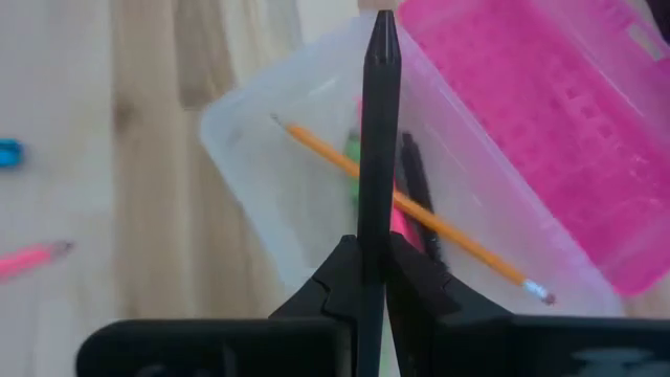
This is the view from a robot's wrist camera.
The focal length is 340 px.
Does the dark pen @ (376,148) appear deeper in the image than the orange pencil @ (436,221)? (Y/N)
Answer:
N
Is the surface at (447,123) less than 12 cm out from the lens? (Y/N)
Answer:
N
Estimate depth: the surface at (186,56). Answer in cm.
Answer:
around 23.3 cm
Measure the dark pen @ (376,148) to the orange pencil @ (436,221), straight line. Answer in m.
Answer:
around 0.119 m
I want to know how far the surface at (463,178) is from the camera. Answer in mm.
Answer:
around 214 mm
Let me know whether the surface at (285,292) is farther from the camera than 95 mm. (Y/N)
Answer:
Y
